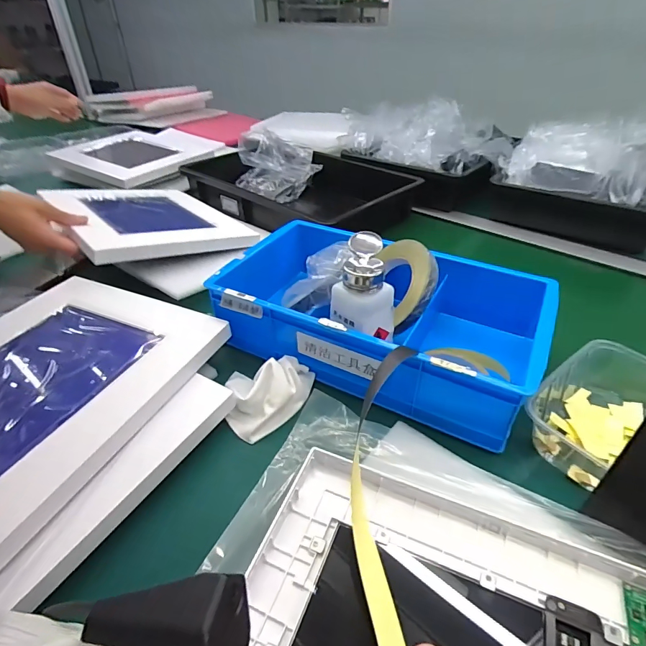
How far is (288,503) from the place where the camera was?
0.314m

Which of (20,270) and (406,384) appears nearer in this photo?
(406,384)

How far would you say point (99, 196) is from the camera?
726 mm

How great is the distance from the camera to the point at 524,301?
0.476 metres

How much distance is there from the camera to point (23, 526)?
0.917 ft

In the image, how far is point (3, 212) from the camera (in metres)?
0.525

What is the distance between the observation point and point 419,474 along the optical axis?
0.332 metres

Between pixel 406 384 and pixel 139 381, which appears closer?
pixel 406 384

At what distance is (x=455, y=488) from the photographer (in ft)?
1.067

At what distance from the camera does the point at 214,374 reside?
0.447 meters

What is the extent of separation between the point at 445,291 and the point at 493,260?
16.75 inches

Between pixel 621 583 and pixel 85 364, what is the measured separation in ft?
1.604

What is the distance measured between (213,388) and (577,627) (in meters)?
0.353

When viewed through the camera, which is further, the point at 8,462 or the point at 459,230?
the point at 459,230

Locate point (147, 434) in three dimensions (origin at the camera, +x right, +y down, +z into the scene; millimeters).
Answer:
(-160, 101, 368)

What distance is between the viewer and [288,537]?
0.993 ft

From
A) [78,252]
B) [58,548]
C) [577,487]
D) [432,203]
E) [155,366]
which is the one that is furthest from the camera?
[432,203]

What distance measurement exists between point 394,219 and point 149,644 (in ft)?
2.467

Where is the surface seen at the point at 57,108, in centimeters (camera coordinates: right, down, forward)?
(-59.4, -48.0, 90.2)

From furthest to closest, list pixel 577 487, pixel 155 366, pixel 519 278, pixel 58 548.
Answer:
pixel 155 366
pixel 519 278
pixel 577 487
pixel 58 548

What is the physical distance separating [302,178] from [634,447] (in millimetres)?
790

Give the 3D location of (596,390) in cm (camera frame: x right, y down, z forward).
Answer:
(29.9, 7.4, 44.2)

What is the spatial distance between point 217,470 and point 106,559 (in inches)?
4.39
